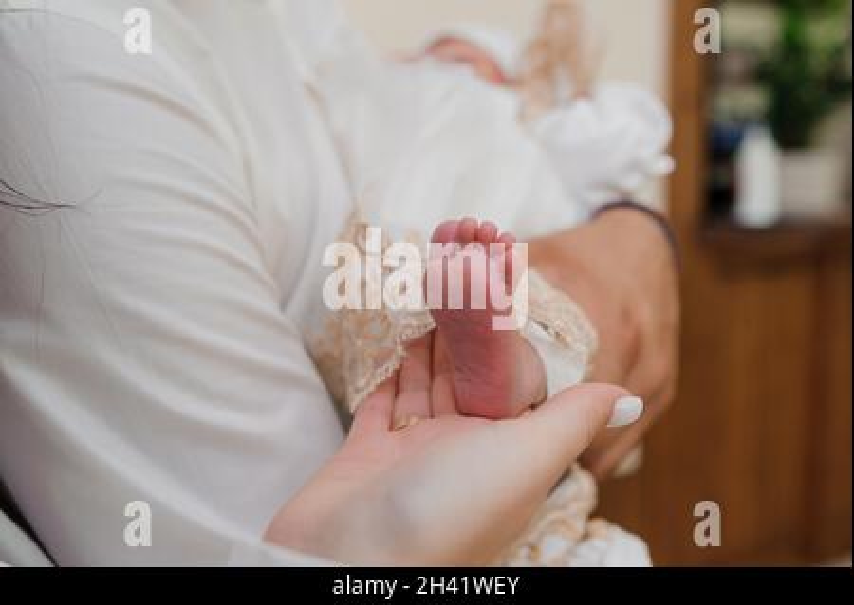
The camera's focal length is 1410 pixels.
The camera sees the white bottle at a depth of 7.2 ft.
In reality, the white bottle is 0.2 ft wide.
